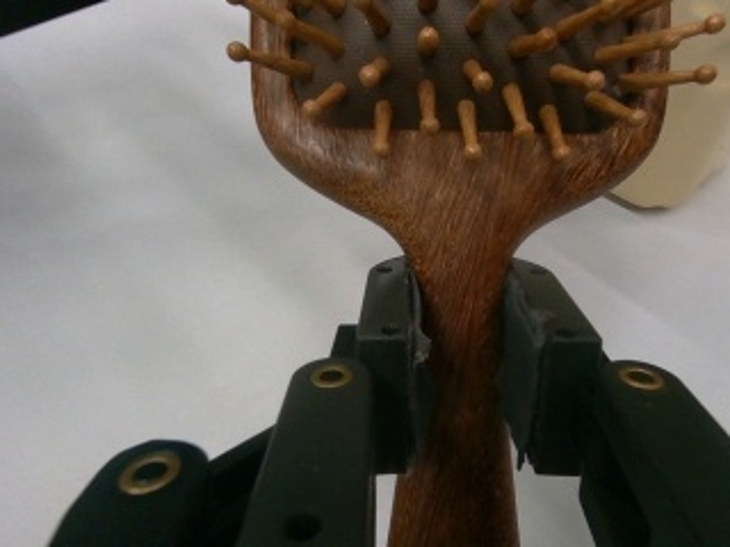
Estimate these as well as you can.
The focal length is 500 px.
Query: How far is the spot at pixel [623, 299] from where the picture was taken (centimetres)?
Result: About 21.0 centimetres.
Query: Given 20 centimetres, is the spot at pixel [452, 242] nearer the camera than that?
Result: Yes.
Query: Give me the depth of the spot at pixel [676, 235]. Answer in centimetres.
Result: About 22.7 centimetres.
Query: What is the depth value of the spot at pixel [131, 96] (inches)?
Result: About 14.0 inches.
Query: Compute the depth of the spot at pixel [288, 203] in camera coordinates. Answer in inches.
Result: About 10.7 inches.
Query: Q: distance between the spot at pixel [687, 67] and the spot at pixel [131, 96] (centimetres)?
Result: About 33.7 centimetres.
